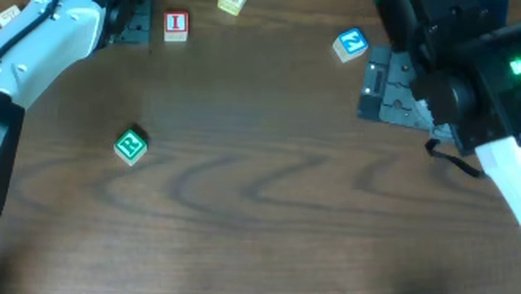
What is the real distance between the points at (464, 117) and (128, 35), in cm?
46.6
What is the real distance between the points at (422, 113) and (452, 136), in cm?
10.8
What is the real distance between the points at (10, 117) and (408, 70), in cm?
33.7
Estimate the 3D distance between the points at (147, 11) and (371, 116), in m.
0.303
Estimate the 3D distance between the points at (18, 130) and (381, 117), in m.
0.310
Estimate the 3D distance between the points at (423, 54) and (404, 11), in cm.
3.3
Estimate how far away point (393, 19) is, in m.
0.520
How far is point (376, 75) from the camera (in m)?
0.637
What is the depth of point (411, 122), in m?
0.606
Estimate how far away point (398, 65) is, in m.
0.612
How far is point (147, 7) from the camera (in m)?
0.839
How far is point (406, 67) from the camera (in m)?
0.610
